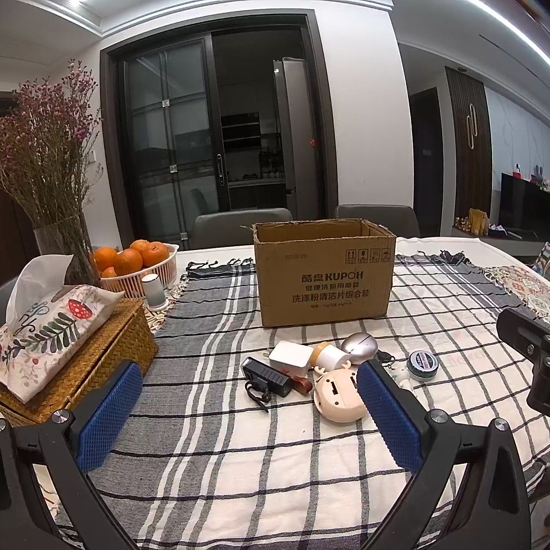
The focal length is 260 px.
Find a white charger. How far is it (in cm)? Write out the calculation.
Location: (288, 356)
Edge pixels: (270, 353), (309, 362)
Apparent size = √((309 - 270)² + (362 - 353)²) = 40 px
Actual size ≈ 5.6 cm
Distance = focal length × actual size / apparent size = 260 × 5.6 / 40 = 36.4 cm
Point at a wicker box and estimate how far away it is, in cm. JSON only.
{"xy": [124, 336], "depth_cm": 32.0}
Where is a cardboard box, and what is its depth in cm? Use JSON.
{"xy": [326, 270], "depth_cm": 38.9}
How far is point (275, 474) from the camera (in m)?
0.214
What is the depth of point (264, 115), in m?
3.052
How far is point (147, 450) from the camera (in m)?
0.244
